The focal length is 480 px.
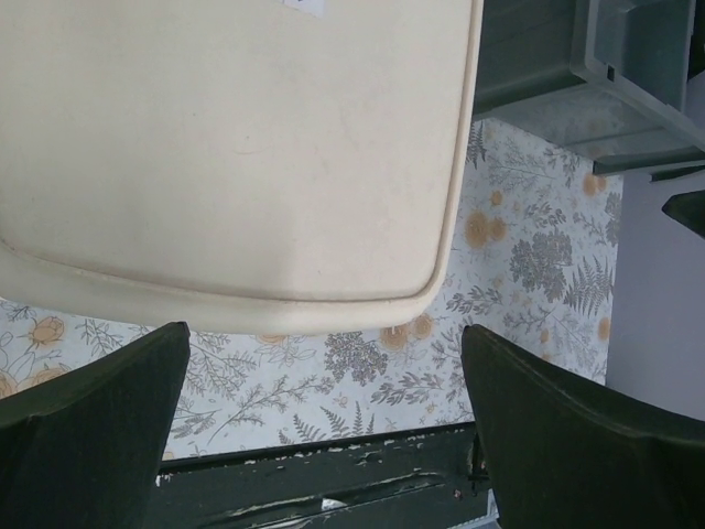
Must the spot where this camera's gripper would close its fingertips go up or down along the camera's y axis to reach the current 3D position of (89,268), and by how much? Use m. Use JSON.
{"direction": "up", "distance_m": 0.019}

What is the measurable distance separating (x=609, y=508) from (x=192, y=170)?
16.4 centimetres

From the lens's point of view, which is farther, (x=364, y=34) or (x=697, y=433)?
(x=364, y=34)

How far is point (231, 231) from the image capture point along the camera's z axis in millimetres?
189

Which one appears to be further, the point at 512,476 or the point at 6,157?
the point at 6,157

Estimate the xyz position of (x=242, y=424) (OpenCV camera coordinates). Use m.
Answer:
(-0.095, 0.139, 0.403)

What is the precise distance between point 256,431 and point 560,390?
1.193 feet

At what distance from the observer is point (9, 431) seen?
6.5cm

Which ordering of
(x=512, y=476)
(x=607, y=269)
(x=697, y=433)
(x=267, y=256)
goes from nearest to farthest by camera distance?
(x=697, y=433)
(x=512, y=476)
(x=267, y=256)
(x=607, y=269)

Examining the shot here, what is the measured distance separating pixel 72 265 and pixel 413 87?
0.593 feet

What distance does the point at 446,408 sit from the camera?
56.2 centimetres

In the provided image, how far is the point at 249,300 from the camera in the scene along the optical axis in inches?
7.65

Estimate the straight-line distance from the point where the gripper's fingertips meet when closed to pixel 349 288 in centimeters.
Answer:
7.7

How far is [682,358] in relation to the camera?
2.560 ft

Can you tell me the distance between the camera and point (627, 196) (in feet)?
2.706

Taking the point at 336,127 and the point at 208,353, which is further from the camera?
the point at 208,353

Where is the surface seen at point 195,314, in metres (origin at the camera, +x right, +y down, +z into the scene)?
(-0.061, 0.020, 0.182)

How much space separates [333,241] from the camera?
220 millimetres

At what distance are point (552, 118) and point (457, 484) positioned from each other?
0.449 m

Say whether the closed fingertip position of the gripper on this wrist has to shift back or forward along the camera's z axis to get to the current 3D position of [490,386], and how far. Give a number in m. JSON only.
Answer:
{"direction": "back", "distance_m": 0.026}

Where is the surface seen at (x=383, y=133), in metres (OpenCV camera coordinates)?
(0.015, -0.065, 0.236)

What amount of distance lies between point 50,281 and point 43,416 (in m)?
0.093

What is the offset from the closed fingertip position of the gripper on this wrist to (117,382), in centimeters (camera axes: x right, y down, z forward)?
(-4.1, 0.5, -5.2)

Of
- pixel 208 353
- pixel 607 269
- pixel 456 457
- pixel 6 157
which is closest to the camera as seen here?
pixel 6 157

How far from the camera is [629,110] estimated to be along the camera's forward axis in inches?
19.37

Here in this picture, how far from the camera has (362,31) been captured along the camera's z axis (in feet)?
0.742

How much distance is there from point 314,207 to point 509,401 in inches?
5.08
